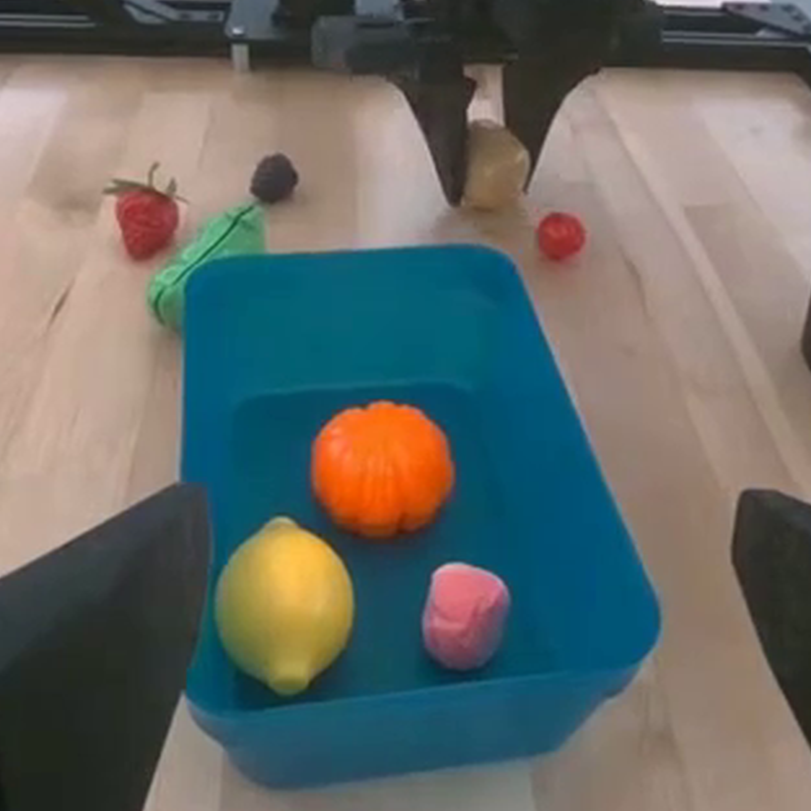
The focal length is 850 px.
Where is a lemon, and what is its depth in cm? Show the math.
Position in the image: (283, 602)
Edges: (231, 662), (334, 552)
Size in the image = sqrt((334 - 231)**2 + (662 - 552)**2) = 151 px
Actual size ~ 4.5 cm
Depth = focal length * actual size / size in the image = 850 * 4.5 / 151 = 25.3 cm
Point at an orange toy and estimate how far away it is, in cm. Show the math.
Position in the image: (387, 465)
Edges: (312, 468), (454, 468)
Size in the image = 454 - 312 = 142 px
Actual size ~ 5.2 cm
Depth = focal length * actual size / size in the image = 850 * 5.2 / 142 = 31.1 cm
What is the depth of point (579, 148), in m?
0.545
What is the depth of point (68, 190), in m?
0.482
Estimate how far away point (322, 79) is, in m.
0.601
